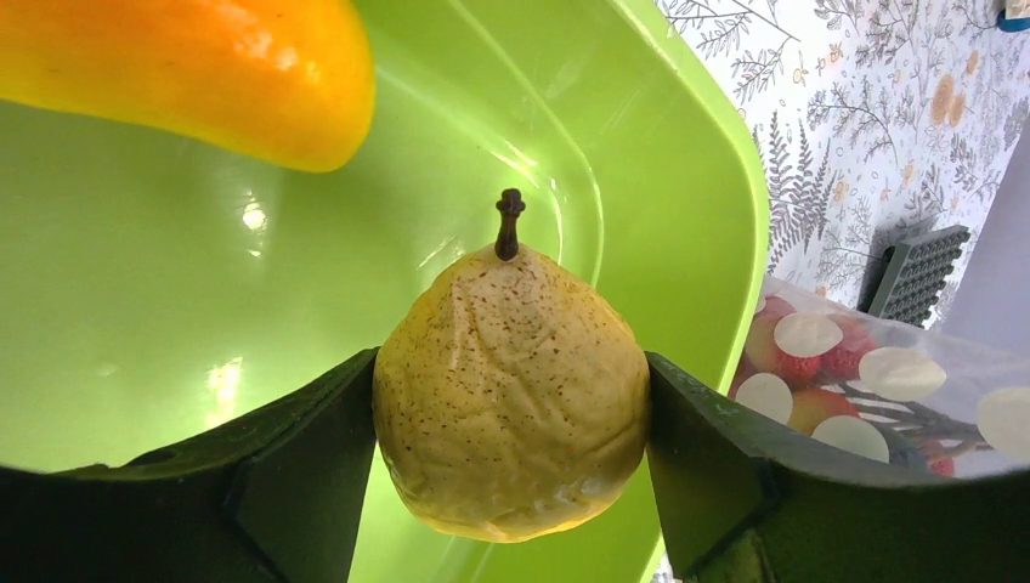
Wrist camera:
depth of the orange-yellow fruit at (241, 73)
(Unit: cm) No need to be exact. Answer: 11 centimetres
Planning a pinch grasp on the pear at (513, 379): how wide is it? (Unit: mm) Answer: 63 millimetres
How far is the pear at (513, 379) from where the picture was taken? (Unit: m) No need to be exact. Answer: 0.11 metres
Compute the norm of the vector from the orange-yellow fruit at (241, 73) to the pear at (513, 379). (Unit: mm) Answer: 85 millimetres
